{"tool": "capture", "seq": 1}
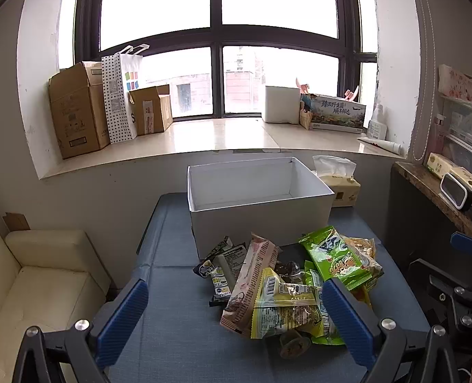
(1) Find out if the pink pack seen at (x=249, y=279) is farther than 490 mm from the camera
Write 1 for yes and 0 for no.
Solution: 0
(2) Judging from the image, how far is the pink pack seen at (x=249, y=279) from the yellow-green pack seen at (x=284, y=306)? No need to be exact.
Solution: ~67 mm
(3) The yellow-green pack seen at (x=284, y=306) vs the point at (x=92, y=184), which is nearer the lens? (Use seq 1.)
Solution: the yellow-green pack seen at (x=284, y=306)
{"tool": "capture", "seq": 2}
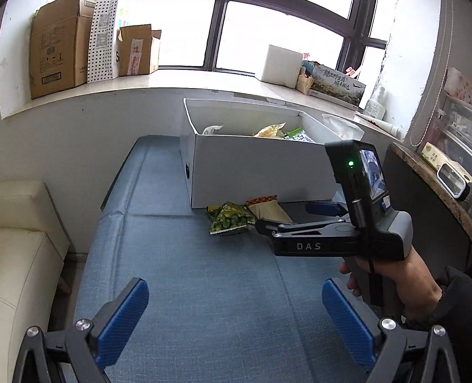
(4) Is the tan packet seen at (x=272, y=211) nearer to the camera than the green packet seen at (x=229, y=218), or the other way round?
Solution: the green packet
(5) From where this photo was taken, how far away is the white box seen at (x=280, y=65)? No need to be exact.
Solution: ~774 mm
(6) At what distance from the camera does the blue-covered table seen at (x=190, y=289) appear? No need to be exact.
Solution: ~211 mm
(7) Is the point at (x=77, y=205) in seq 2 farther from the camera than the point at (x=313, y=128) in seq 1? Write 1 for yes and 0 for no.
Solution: 0
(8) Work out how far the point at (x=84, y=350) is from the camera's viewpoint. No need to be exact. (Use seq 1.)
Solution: ~43 mm
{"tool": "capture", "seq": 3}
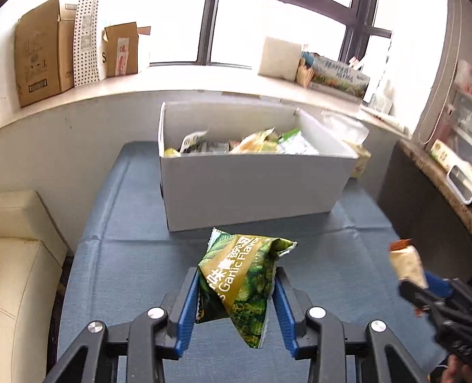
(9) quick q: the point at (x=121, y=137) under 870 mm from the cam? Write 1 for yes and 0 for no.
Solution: 1
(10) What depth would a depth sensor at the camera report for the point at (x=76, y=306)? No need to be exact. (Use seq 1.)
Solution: ~529 mm
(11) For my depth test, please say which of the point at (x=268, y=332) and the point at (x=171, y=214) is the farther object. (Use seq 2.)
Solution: the point at (x=171, y=214)
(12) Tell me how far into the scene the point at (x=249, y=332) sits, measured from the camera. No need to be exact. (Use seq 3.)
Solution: ~87 mm
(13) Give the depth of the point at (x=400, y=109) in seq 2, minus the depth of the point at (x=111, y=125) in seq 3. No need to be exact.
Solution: 199 mm
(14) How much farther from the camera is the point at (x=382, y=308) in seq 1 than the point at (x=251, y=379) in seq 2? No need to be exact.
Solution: 134 mm
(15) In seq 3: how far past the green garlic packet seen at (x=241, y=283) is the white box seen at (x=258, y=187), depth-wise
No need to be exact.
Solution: ~178 mm
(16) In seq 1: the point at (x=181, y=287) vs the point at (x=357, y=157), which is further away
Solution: the point at (x=357, y=157)
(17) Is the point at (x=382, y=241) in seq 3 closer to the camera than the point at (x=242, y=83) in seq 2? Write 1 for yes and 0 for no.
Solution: 1
